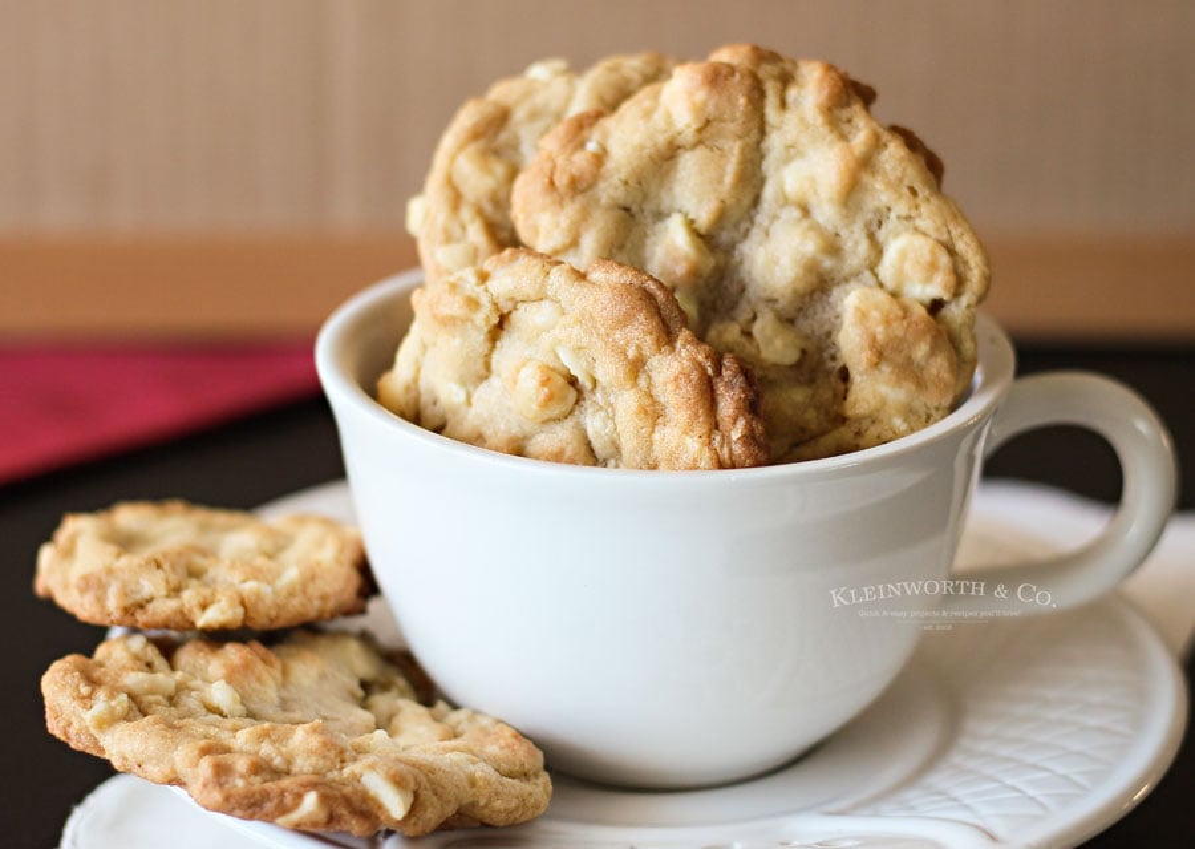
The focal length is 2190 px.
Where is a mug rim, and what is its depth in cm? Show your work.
Position in the image: (368, 407)
Endpoints: (320, 380), (984, 417)
Size in pixels = sqrt((984 - 320)^2 + (417 - 380)^2) = 665 px
Actual size ≈ 9.9 cm
Distance from the camera = focal length * actual size / size in pixels = 2190 * 9.9 / 665 = 32.6 cm
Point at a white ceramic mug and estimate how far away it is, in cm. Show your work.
Position in the image: (701, 566)
Endpoints: (376, 573), (1159, 533)
Size in pixels = sqrt((1159 - 376)^2 + (573 - 533)^2) = 784 px
Actual size ≈ 11.2 cm
Distance from the camera = focal length * actual size / size in pixels = 2190 * 11.2 / 784 = 31.3 cm
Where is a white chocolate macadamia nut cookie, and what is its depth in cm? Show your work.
Position in the image: (292, 735)
Endpoints: (41, 683), (547, 783)
Size in pixels = sqrt((547 - 41)^2 + (783 - 683)^2) = 516 px
Actual size ≈ 7.0 cm
Distance from the camera = focal length * actual size / size in pixels = 2190 * 7.0 / 516 = 29.7 cm
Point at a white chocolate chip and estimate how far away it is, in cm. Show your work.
Position in the image: (918, 269)
Endpoints: (884, 253), (957, 286)
Size in pixels = sqrt((957 - 884)^2 + (286 - 253)^2) = 80 px
Actual size ≈ 1.1 cm
Distance from the camera = focal length * actual size / size in pixels = 2190 * 1.1 / 80 = 30.1 cm
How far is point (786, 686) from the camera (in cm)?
31.4
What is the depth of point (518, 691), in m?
0.317
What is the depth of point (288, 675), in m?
0.319
